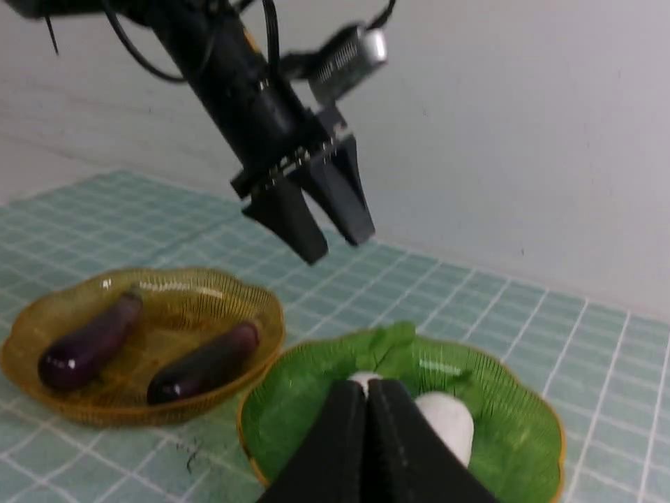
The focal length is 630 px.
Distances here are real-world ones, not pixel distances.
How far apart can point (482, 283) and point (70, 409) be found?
513 mm

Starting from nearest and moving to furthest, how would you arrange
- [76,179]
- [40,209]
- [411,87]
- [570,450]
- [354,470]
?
[354,470]
[570,450]
[411,87]
[40,209]
[76,179]

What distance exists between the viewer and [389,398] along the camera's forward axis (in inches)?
4.12

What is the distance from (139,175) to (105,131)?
0.096 meters

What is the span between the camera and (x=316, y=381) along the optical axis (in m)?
0.559

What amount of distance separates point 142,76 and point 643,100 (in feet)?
2.430

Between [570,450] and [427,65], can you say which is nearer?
[570,450]

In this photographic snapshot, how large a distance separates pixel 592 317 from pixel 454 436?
35.8 centimetres

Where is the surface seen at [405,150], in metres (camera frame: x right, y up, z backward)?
(0.094, 0.134, -0.841)

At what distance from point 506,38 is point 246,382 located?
1.576 feet

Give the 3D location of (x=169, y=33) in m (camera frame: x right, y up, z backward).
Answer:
(-0.110, 0.146, -0.431)

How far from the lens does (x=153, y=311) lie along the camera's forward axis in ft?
2.225

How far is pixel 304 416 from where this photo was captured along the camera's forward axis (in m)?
0.541

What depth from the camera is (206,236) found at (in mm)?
902

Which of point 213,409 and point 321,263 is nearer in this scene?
point 213,409

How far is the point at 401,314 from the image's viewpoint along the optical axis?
2.384 ft

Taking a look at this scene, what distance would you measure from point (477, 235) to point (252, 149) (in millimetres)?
457

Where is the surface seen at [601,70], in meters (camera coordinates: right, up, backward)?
(0.287, 0.194, -0.682)

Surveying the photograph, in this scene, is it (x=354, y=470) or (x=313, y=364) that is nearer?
(x=354, y=470)

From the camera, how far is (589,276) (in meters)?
0.775

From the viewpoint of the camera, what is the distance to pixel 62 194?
1017 millimetres

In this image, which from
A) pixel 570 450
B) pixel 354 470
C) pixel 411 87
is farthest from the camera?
pixel 411 87

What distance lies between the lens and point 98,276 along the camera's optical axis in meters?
0.679
